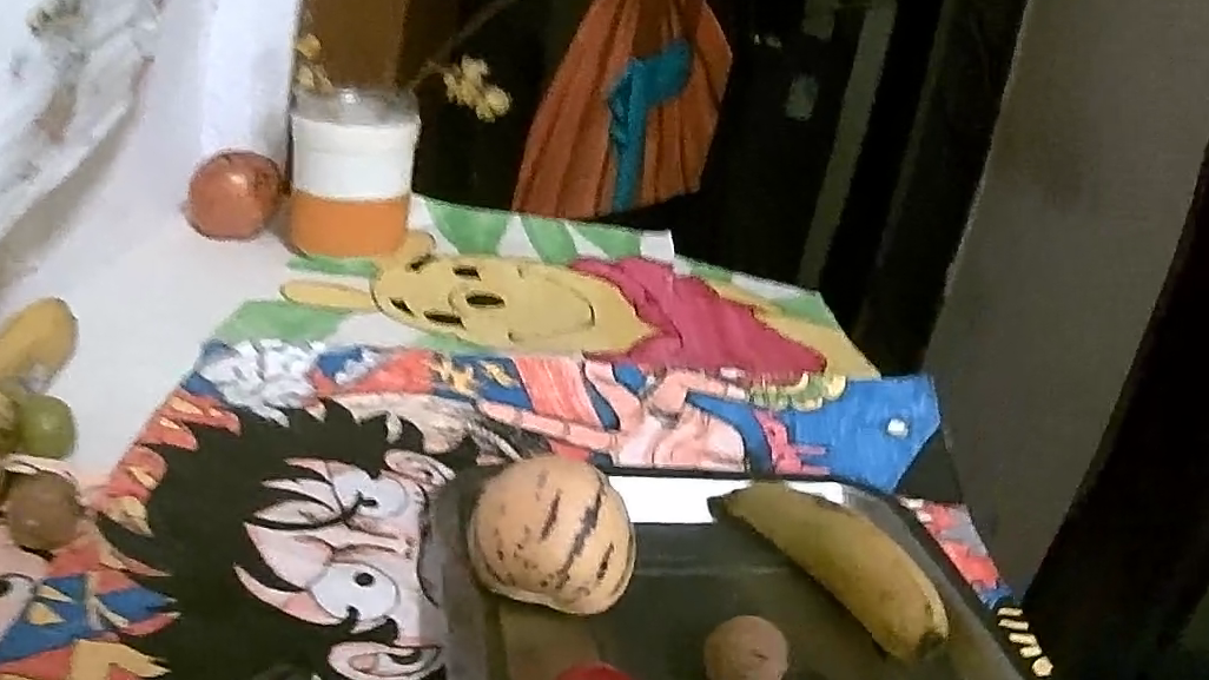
1. If this photo were rotated a quarter turn clockwise, would the small brown fruit @ x=746, y=655 end up below or above the apple @ x=233, y=192?
A) below
B) above
A
2. Facing the lens head-on, would the apple @ x=233, y=192 be off to your right or left?
A) left
B) right
B
3. Discarding the one that sits higher in the picture, which of the apple @ x=233, y=192 or the small brown fruit @ x=746, y=655 is kept?
A) the apple
B) the small brown fruit
B
4. Would `dist(the striped melon @ x=552, y=546) > dist(the apple @ x=233, y=192)` evaluate to true, with dist measured from the camera?
A) yes
B) no
B
5. If a lamp at the camera lit two equally pale objects, which would get less light, the small brown fruit @ x=746, y=655 or the apple @ x=233, y=192?
A) the apple
B) the small brown fruit
A
6. If fog creeps into the image from the top edge, which of the apple @ x=233, y=192 or the striped melon @ x=552, y=546 is swallowed first?
A) the striped melon
B) the apple
B
